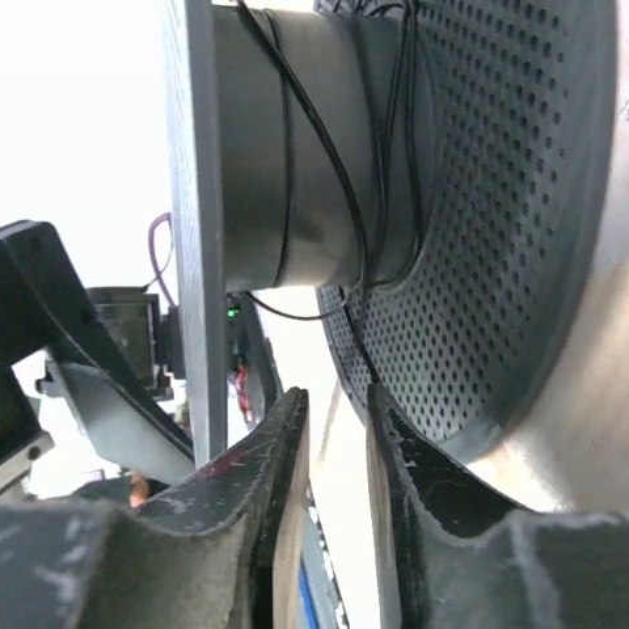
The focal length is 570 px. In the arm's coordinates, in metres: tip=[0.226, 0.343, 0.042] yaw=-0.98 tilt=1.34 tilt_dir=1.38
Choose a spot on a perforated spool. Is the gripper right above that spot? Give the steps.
Perforated spool: pixel (465, 328)
Where the gripper would land: (441, 388)
Offset right in the picture ≈ 0.014 m
Offset up in the picture ≈ 0.018 m
Picture right, in the arm's axes = (cos(yaw), sin(yaw)) = (cos(-0.98), sin(-0.98)) = (0.557, -0.830)
Picture up, in the arm's axes = (-sin(yaw), cos(yaw)) = (0.830, 0.557)
Move = offset right × picture right + offset up × picture up = 0.014 × (0.557, -0.830) + 0.018 × (0.830, 0.557) = (0.023, -0.002) m
Target = tip + move = (0.226, 0.343) + (0.023, -0.002) = (0.249, 0.341) m
Distance to move = √(0.023² + (-0.002)²) = 0.023 m
Lined up (within 0.02 m)? 0.023 ≥ 0.02, so no
